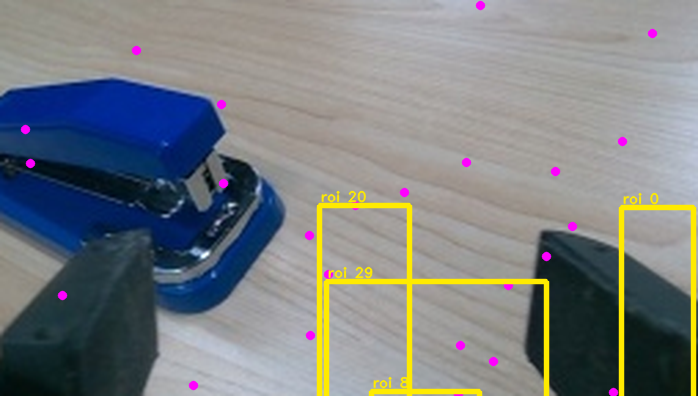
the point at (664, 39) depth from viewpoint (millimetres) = 263
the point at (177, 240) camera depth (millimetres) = 186
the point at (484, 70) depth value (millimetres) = 261
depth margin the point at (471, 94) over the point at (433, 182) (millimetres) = 33
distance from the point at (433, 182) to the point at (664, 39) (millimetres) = 125
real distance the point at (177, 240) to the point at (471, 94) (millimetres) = 134
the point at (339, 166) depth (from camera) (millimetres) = 228
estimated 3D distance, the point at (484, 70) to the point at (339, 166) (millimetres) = 81
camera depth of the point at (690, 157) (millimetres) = 214
